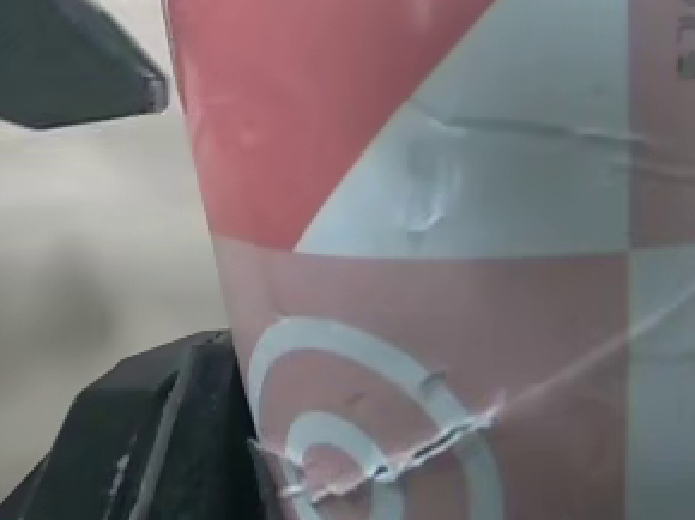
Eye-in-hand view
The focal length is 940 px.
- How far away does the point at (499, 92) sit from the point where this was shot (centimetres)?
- It's 5.9 cm away.
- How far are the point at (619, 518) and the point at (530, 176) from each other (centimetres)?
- I get 2.4 cm.
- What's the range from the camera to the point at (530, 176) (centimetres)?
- Around 5.9 cm.
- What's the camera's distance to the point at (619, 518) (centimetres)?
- The point at (619, 518) sits about 6.2 cm away.
